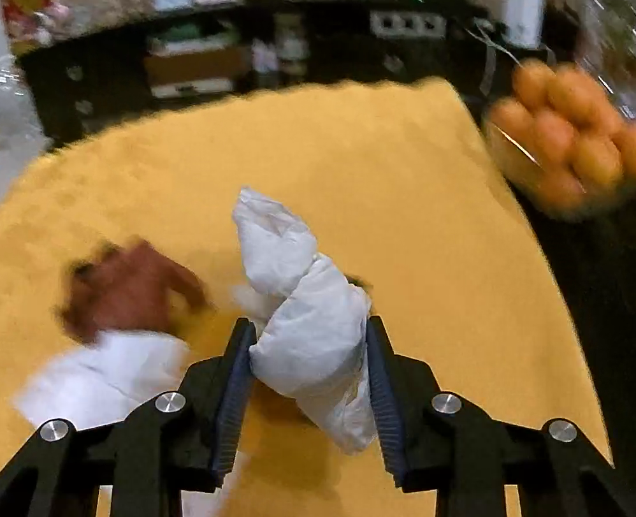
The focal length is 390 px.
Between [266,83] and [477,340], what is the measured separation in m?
1.389

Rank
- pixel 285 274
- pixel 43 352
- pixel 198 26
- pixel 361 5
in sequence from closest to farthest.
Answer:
pixel 285 274 → pixel 43 352 → pixel 361 5 → pixel 198 26

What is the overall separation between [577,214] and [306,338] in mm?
329

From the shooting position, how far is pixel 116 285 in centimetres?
22.7

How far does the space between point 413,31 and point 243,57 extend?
581 millimetres

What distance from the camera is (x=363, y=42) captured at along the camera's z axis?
1.091m

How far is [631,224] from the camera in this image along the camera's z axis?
0.336 meters

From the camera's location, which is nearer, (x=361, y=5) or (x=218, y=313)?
(x=218, y=313)

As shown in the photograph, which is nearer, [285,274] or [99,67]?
[285,274]

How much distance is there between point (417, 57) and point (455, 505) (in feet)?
4.287

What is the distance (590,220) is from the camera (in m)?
0.341

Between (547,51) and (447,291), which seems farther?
(547,51)

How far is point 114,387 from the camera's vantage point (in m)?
0.186

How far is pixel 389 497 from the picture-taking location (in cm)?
17.9

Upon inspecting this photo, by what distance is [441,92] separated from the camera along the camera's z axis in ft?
1.760

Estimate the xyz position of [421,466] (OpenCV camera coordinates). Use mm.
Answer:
(19, 39, 65)

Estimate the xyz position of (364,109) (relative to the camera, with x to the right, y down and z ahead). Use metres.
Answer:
(0.064, -0.199, 0.500)

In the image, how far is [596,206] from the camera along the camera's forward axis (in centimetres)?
29.5

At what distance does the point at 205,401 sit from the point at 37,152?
1.775 m

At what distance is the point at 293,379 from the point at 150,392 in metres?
0.113

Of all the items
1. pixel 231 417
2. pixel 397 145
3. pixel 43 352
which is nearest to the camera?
pixel 231 417

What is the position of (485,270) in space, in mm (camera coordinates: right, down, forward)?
(131, 11, 288)

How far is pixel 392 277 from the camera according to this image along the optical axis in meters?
0.291
